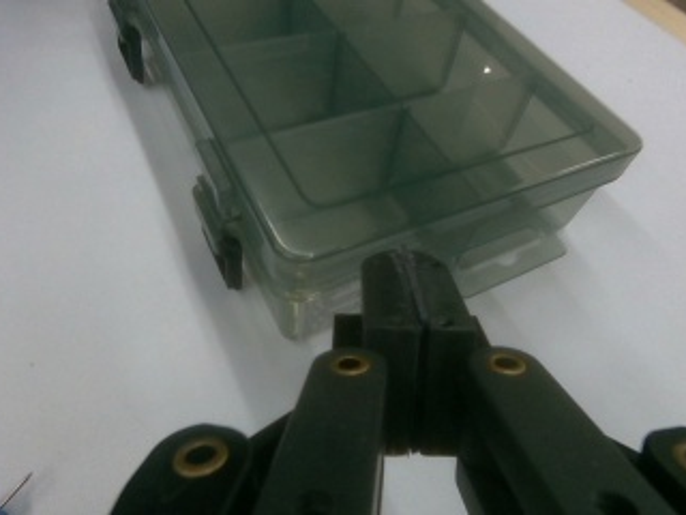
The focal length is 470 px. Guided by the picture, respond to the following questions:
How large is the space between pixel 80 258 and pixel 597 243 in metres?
0.194

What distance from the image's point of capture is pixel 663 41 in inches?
11.70

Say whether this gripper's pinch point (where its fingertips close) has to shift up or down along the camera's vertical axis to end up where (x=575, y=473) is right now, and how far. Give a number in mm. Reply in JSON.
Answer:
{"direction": "down", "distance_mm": 17}

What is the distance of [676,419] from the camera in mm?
147

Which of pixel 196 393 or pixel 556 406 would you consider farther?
pixel 196 393

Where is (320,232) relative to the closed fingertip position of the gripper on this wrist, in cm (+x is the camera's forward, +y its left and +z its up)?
(0.4, 1.8, 1.3)

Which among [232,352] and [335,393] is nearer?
[335,393]

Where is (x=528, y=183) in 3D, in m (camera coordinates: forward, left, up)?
(0.136, -0.055, 0.022)

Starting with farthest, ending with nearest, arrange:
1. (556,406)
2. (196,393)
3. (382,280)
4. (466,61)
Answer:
(466,61)
(196,393)
(382,280)
(556,406)

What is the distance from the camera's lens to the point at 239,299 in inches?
6.04

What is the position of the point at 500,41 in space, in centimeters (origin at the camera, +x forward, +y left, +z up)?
(19.1, -6.6, 9.0)

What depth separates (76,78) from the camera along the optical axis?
0.207 meters

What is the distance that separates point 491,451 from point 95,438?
0.109m

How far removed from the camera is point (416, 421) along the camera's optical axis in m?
0.077

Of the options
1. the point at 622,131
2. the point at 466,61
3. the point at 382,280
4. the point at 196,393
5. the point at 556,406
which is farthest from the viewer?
the point at 466,61

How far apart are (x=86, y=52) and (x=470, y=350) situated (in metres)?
0.228

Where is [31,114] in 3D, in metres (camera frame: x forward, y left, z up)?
(0.191, 0.126, 0.058)

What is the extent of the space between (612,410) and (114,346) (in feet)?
0.513

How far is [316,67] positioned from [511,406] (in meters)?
0.156

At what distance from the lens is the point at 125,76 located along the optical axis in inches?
8.32

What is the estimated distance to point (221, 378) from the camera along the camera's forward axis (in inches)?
5.44

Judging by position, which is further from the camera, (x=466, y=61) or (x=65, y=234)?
(x=466, y=61)

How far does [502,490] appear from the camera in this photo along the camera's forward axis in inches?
2.42

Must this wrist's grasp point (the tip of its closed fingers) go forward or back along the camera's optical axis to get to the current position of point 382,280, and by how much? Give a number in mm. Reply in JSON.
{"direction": "back", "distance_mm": 23}

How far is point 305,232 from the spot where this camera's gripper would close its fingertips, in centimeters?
2.5

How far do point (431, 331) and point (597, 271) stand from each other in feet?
0.444

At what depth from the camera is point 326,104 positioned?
196mm
